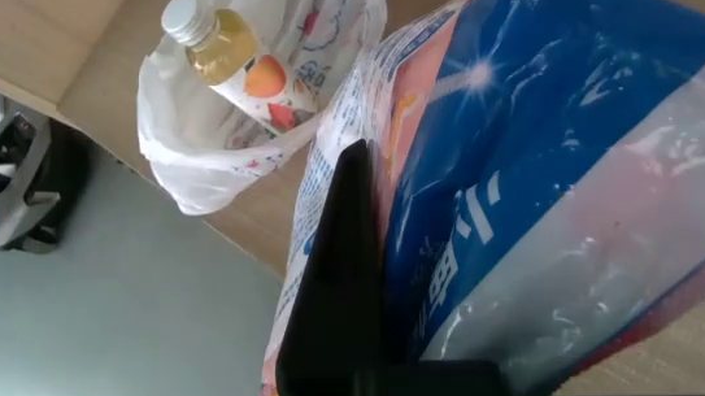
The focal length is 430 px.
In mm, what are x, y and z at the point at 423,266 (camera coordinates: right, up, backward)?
(12, -12, -72)

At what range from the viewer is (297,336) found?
0.07m

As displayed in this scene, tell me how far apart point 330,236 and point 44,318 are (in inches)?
79.75

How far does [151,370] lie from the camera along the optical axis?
1364 millimetres

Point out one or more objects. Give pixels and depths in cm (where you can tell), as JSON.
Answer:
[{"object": "shopping bag", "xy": [191, 144]}, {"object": "snack bag", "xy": [542, 185], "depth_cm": 5.5}]

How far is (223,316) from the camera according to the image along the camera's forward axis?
1325mm

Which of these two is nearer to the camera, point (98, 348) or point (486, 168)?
point (486, 168)

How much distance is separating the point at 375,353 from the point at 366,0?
48.8 centimetres

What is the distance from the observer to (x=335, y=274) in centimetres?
7.7

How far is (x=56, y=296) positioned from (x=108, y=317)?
333mm

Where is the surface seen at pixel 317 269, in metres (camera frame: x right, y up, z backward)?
(-0.006, -0.013, -0.078)

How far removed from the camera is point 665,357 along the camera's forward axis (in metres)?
0.28

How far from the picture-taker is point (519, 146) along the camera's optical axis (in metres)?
0.06

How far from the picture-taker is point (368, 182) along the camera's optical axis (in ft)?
0.31

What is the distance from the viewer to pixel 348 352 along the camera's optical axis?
6.6cm

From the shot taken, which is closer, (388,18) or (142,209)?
(388,18)

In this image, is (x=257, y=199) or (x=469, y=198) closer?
(x=469, y=198)
